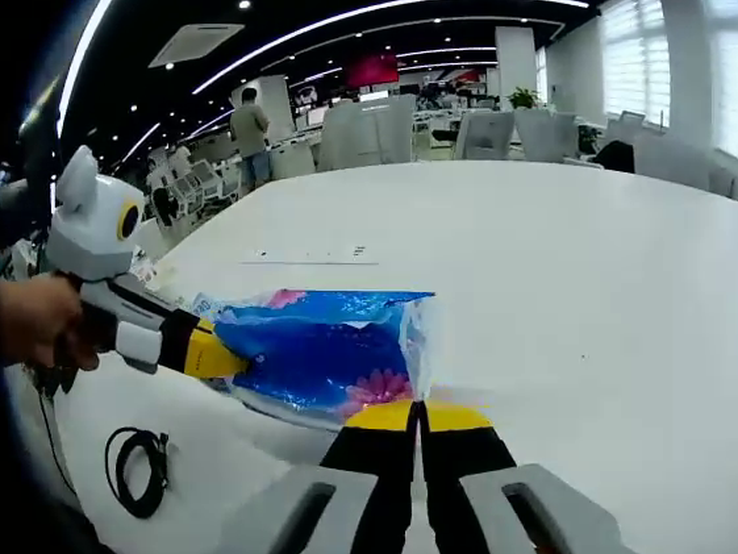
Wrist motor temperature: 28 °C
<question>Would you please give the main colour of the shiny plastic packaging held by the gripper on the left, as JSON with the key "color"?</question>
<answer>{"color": "blue"}</answer>
<question>How far away does the surface at (267, 91) sit from the point where this was shot?</question>
<answer>~453.8 centimetres</answer>
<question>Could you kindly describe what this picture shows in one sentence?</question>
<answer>Two grippers with yellow tips are working with a shiny, flower-patterned plastic package at a large white table in an office, with a coiled cable nearby and a person standing in the background.</answer>
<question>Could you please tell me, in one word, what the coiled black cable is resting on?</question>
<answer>Table</answer>
<question>Can you tell how far the table at (600, 271) is from the camera?</question>
<answer>~29.1 centimetres</answer>
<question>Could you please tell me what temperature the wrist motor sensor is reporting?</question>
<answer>28 °C</answer>
<question>Tell me the depth offset from the surface at (618, 362) to the surface at (613, 207).</question>
<answer>~25.5 centimetres</answer>
<question>Please give distance of the surface at (320, 436) from the table at (600, 271).</question>
<answer>~40.4 centimetres</answer>
